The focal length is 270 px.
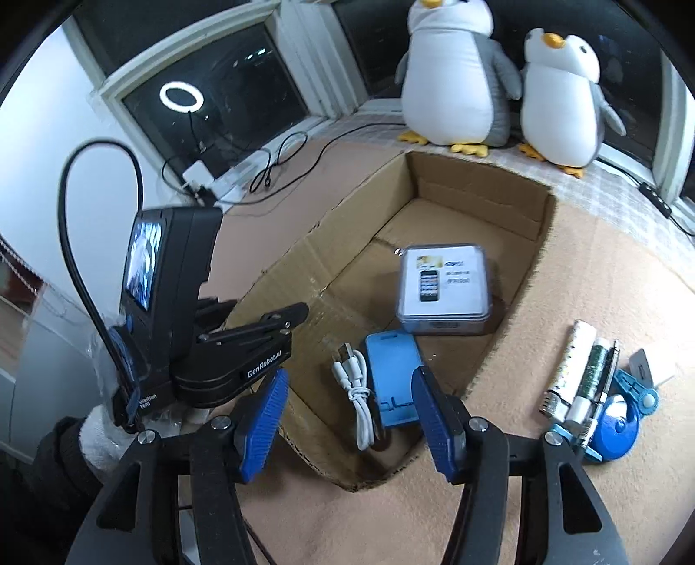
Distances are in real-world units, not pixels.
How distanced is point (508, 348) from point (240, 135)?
625 mm

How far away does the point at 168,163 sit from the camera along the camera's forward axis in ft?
1.213

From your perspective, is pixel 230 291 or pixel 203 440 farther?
pixel 230 291

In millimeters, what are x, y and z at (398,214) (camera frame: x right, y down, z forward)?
(55, -97, 283)

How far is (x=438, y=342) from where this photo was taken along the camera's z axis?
0.196m

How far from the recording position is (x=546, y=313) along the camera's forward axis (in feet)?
0.582

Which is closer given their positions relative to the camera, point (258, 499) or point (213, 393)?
point (213, 393)

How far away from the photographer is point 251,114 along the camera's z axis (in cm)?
46.9

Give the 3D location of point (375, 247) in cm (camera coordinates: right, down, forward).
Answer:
(2.8, -5.5, 26.9)

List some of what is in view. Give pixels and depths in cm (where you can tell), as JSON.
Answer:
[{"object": "cardboard box", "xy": [434, 208], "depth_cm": 27.0}, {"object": "blue phone stand", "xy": [393, 373], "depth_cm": 18.3}, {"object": "white USB cable", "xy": [358, 391]}]

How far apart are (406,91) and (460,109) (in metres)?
0.101

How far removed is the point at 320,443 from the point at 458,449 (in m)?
0.119

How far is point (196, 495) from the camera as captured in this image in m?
0.044

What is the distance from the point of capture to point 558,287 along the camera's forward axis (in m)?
0.183

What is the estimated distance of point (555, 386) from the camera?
0.462ft

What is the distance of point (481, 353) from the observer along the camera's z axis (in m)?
0.179

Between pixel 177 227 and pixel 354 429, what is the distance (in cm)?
17.1

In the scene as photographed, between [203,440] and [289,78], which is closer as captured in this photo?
[203,440]
